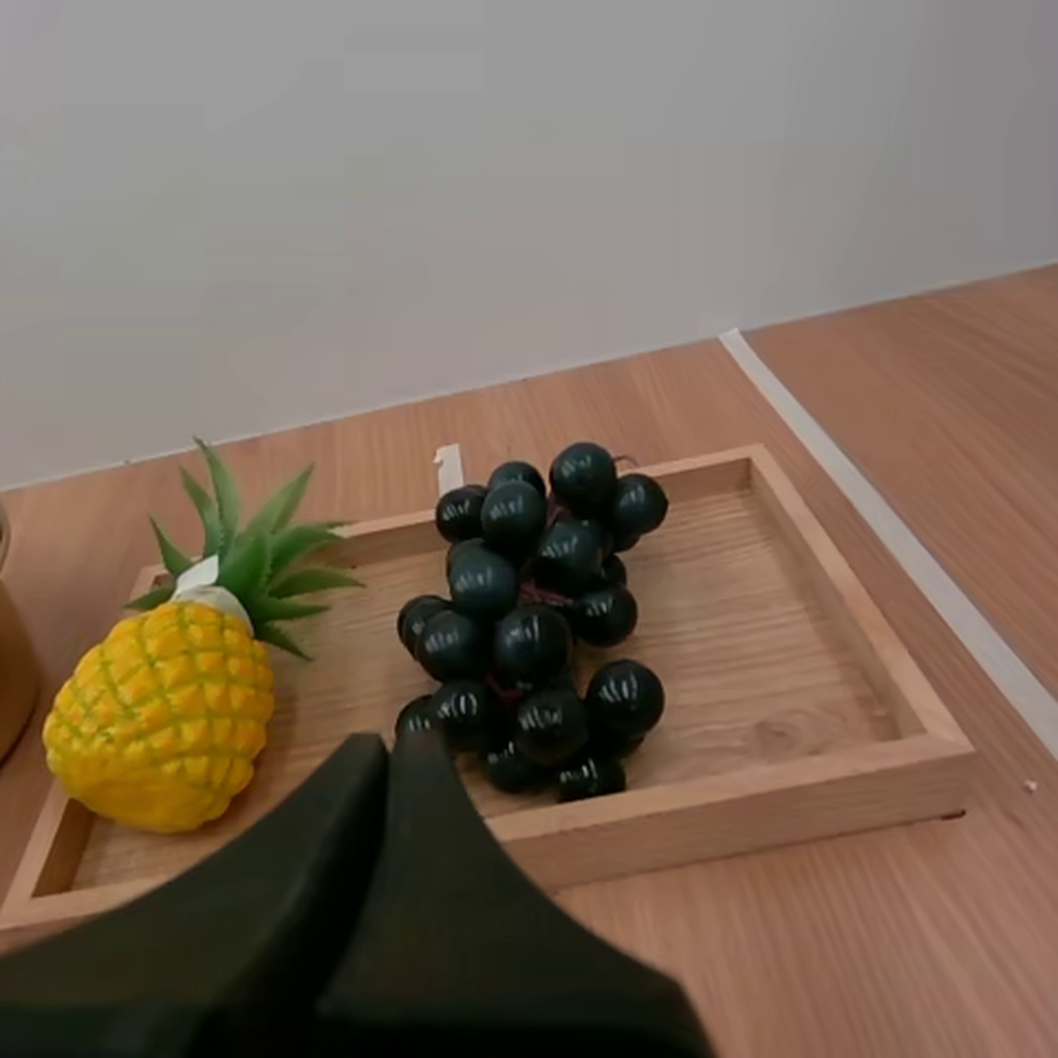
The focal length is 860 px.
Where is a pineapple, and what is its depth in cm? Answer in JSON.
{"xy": [155, 728], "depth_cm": 23.0}
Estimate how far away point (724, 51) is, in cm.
39.5
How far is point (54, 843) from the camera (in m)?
0.247
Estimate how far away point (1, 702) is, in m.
0.309
